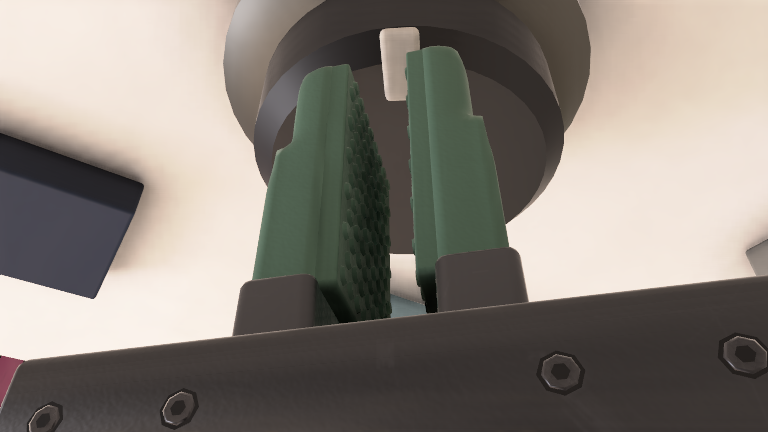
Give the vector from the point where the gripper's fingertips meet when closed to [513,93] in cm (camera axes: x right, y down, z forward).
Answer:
(3.0, -1.2, 2.1)

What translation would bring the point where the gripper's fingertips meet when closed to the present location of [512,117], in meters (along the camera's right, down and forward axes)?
(0.031, -0.006, 0.027)

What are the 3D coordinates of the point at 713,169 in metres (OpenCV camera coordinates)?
(0.155, -0.022, 0.276)

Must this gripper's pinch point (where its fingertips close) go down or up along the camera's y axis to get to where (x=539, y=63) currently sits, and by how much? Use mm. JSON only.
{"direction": "up", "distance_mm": 21}

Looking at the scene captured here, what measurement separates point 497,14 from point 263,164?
79 mm

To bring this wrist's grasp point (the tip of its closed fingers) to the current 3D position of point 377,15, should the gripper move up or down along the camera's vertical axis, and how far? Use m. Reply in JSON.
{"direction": "up", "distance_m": 0.030}

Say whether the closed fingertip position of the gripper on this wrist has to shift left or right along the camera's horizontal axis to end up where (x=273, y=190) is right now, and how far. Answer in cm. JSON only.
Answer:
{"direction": "left", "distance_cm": 2.1}

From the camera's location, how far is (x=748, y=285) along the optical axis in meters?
0.063

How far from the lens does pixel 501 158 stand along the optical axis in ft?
0.552

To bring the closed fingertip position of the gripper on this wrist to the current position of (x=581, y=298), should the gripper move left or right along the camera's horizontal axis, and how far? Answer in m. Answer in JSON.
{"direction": "right", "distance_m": 0.019}

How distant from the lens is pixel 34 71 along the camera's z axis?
0.234 m

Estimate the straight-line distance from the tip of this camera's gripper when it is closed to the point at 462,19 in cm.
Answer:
3.8

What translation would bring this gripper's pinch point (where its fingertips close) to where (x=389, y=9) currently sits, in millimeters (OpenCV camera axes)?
(-1, -32, 18)

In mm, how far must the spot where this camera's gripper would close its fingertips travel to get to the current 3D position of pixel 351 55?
27

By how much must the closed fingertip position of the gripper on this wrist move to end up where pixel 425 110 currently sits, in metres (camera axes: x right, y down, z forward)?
(0.004, 0.001, -0.028)

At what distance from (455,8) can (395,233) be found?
7.6 cm

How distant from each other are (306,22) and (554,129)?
0.075 m

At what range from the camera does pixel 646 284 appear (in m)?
0.352

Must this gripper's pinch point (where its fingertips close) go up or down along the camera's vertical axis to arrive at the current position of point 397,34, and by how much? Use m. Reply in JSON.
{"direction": "up", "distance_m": 0.021}

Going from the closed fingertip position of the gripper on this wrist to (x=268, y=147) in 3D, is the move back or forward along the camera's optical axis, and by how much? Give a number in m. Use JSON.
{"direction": "forward", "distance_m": 0.037}
